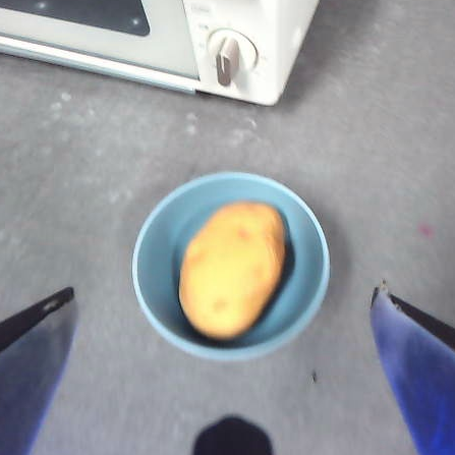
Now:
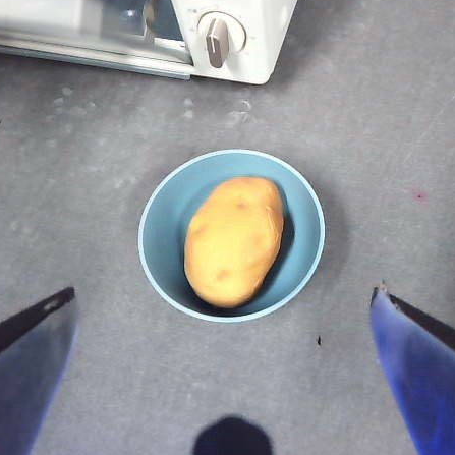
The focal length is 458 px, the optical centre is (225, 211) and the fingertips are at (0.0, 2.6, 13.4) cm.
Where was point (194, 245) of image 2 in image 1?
[191, 272]
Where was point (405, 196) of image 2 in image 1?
[411, 230]
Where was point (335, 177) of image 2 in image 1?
[339, 206]
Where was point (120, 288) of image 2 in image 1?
[110, 309]
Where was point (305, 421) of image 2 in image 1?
out of view
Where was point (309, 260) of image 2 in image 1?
[309, 293]
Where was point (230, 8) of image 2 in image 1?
[243, 27]
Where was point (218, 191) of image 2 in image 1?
[218, 216]
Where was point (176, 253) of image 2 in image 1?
[171, 278]
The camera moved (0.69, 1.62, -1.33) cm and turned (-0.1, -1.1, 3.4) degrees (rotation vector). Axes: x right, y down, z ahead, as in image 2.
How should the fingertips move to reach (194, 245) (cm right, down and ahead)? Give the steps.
Same point in image 1: (191, 272)
Lens distortion: small
With the camera's turn undone = (191, 272) rotated by (0.1, 1.1, -3.4) degrees = (203, 273)
Disparity in y = 273 - 245 = 28 px
Pixels from centre = 273 - 211 = 62 px
Depth = (focal length * move down - pixels from centre * move ahead) / disparity = (458 * 1.62 - 62 * (-1.33)) / 28 = (741.96 - (-82.46)) / 28 = 824.42 / 28 = 29.4 cm
Right of the camera = (x - centre x) * depth / focal length = (194 - 225) * 29.4 / 458 = -2.0 cm
Down from the camera = (y - centre y) * depth / focal length = (245 - 211) * 29.4 / 458 = 2.2 cm
Offset = (right, down, depth) - fingertips = (-2.0, 2.2, 29.4) - (0.0, 2.6, 13.4) = (-2.0, -0.4, 16.0) cm
Between the fingers? no
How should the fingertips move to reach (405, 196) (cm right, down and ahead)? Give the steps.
Same point in image 1: (411, 230)
Lens distortion: small
With the camera's turn undone = (411, 230) rotated by (0.1, 1.1, -3.4) degrees = (422, 218)
Disparity in y = 218 - 196 = 22 px
Pixels from centre = 218 - 211 = 7 px
Depth = (focal length * move down - pixels from centre * move ahead) / disparity = (458 * 1.62 - 7 * (-1.33)) / 22 = (741.96 - (-9.31)) / 22 = 751.27 / 22 = 34.1 cm
Right of the camera = (x - centre x) * depth / focal length = (405 - 225) * 34.1 / 458 = 13.4 cm
Down from the camera = (y - centre y) * depth / focal length = (196 - 211) * 34.1 / 458 = -1.1 cm
Offset = (right, down, depth) - fingertips = (13.4, -1.1, 34.1) - (0.0, 2.6, 13.4) = (13.4, -3.7, 20.7) cm
Between the fingers? no
